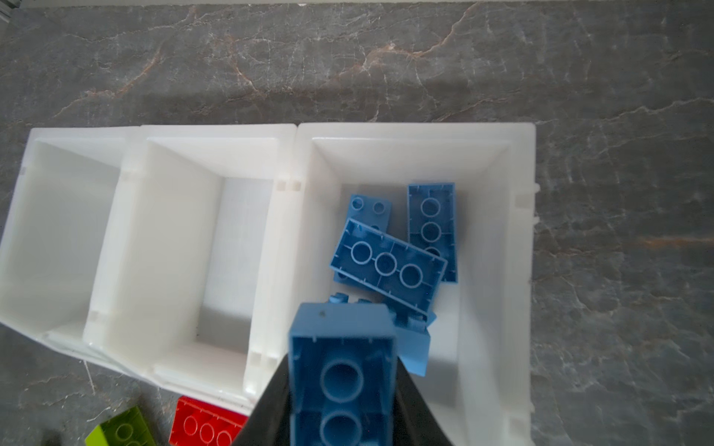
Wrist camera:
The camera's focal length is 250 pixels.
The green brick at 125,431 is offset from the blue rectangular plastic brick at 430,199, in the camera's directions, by 0.250m left, 0.186m down and 0.044m forward.
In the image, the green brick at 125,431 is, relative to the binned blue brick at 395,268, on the left.
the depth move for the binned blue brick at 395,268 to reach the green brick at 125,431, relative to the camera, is farther
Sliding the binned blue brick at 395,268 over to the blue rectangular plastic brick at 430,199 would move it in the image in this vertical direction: up.
